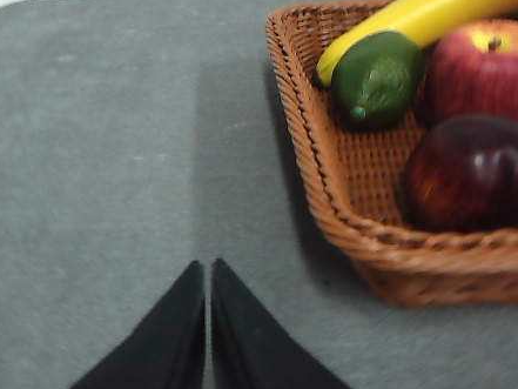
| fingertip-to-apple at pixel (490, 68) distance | 26 centimeters |
